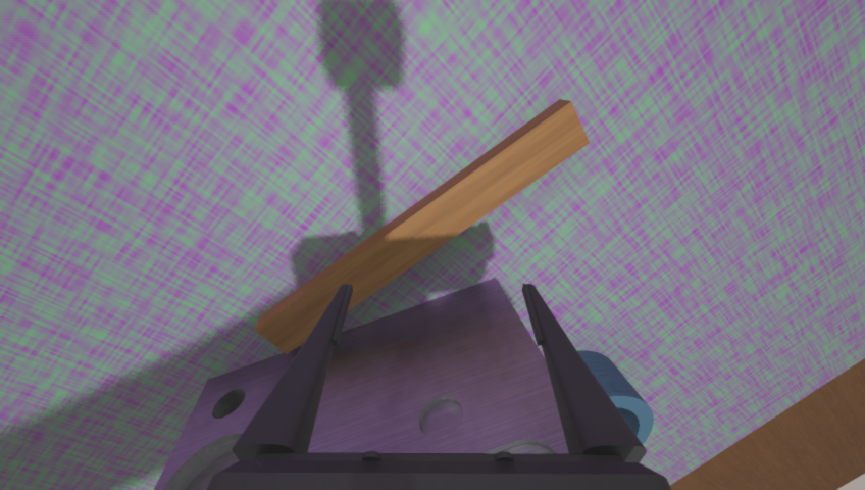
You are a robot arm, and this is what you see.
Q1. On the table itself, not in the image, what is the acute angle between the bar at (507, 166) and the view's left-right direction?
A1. ~35°

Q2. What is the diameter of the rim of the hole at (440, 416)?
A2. ~0.9 inches

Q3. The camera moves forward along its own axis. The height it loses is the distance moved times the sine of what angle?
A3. ~62°

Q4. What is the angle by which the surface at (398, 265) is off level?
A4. ~0°

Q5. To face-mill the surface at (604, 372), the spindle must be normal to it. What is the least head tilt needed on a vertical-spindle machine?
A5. ~90°

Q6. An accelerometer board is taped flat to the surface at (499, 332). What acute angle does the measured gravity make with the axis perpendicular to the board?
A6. ~90°

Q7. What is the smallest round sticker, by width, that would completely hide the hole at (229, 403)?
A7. ~0.8 inches

